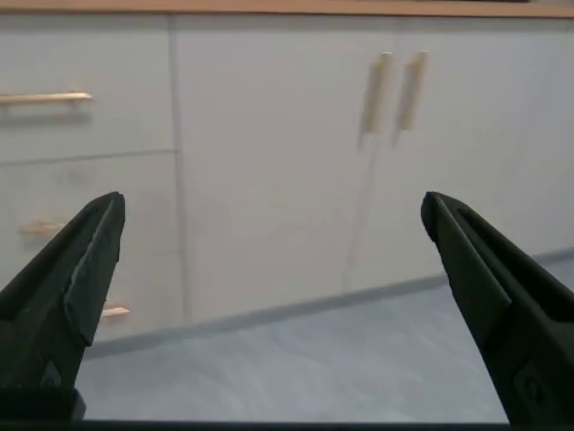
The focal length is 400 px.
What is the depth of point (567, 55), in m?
0.903
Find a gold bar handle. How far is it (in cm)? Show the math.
Location: (371, 119)
Opposite edges: (369, 131), (384, 52)
Size in pixels = √((384 − 369)² + (131 − 52)²) = 80 px
Actual size ≈ 16.2 cm
Depth = focal length × actual size / size in pixels = 400 × 16.2 / 80 = 81.0 cm
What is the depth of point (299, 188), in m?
0.887
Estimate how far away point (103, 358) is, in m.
1.010
